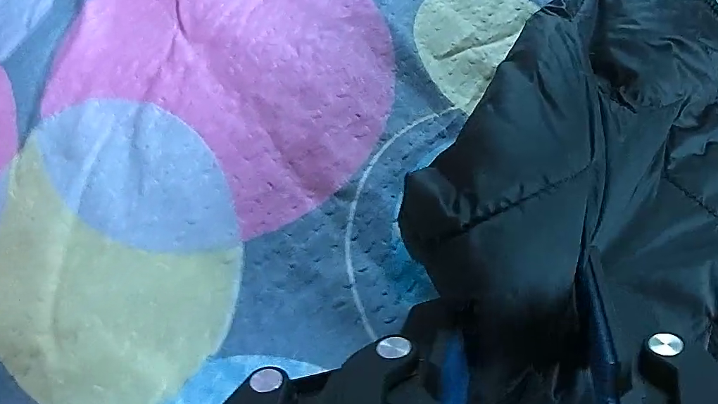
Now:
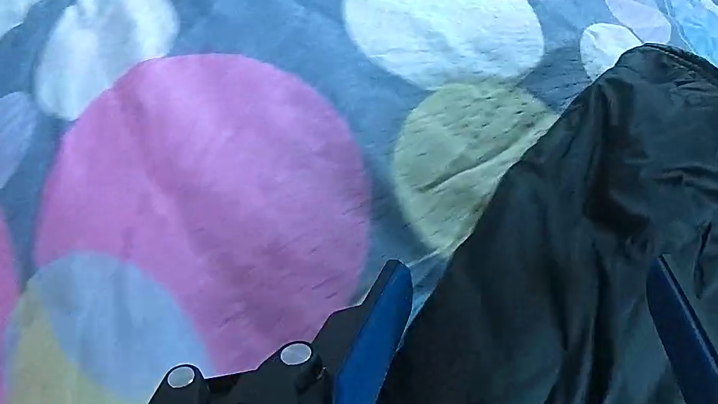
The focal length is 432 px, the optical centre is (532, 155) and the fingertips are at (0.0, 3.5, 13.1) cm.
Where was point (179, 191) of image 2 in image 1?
[207, 42]
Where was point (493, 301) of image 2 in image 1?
[520, 127]
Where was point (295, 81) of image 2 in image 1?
out of view
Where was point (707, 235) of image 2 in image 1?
[684, 107]
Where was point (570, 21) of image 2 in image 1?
out of view
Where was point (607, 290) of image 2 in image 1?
[607, 121]
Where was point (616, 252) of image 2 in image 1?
[612, 95]
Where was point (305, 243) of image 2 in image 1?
[334, 90]
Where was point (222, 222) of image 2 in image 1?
[252, 68]
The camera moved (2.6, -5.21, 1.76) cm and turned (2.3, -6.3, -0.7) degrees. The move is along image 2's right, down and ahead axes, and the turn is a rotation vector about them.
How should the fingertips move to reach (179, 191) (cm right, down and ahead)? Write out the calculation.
Match in image 1: (207, 42)
Lens distortion: too large to triangulate
Depth by eye ≈ 12.2 cm
Right of the camera ≈ -13.4 cm
Down from the camera ≈ 1.4 cm
From the fingertips = (right, down, depth) − fingertips = (-13.4, 1.4, 12.2) − (0.0, 3.5, 13.1) = (-13.4, -2.1, -0.9) cm
Would the fingertips close on that exact spot? no
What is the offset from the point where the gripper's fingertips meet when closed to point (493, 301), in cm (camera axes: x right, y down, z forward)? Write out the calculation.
Match in image 1: (520, 127)
Lens distortion: small
Corrected for the turn = (520, 127) rotated by (-2.3, 6.3, 0.7) degrees = (568, 144)
Shift in y = 144 − 301 = -157 px
Pixels from centre = 144 − 155 = -11 px
Depth = (focal length × move down − pixels from centre × move ahead) / shift = (432 × (-5.21) − (-11) × 1.76) / (-157) = (-2250.72 − (-19.36)) / (-157) = -2231.36 / (-157) = 14.2 cm
Right of the camera ≈ -1.3 cm
Down from the camera ≈ 5.0 cm
From the fingertips = (right, down, depth) − fingertips = (-1.3, 5.0, 14.2) − (0.0, 3.5, 13.1) = (-1.3, 1.5, 1.1) cm
Would the fingertips close on that exact spot? no
